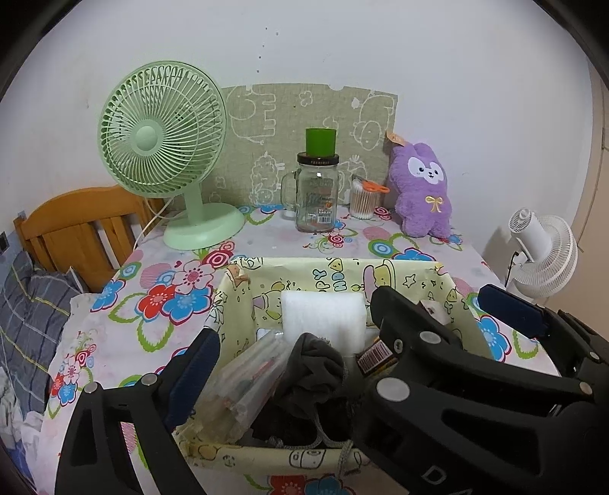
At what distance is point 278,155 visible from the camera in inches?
18.69

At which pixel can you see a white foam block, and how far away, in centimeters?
(324, 316), 18.4 centimeters

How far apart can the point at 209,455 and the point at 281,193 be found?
522 millimetres

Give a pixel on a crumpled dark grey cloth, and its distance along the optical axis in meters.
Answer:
(312, 369), 0.133 meters

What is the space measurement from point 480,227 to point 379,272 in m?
0.660

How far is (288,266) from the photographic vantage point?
0.635 ft

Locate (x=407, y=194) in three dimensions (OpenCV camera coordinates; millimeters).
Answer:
(200, -144, 424)

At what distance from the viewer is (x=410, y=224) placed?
1.398 feet

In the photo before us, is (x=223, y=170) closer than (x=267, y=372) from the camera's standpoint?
No

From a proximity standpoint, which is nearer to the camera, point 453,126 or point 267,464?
point 267,464

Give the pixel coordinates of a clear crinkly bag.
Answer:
[247, 381]

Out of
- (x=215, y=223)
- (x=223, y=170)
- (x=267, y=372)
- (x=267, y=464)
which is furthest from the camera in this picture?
(x=223, y=170)

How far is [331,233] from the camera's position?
17.08 inches

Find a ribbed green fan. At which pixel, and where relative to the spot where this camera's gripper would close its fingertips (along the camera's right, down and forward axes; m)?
(164,133), offset (-0.186, -0.208, 0.097)

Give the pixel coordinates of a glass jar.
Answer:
[316, 198]

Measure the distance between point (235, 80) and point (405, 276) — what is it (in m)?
0.492

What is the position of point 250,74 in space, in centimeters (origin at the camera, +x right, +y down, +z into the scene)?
(-11.8, -39.8, 35.4)

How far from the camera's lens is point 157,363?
0.205 m

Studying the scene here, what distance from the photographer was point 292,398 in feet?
0.439

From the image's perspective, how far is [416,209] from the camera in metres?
0.413

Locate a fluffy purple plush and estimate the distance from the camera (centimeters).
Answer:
(423, 190), 40.7 centimeters

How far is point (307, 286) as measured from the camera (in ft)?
0.664

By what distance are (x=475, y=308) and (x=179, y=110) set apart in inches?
19.44
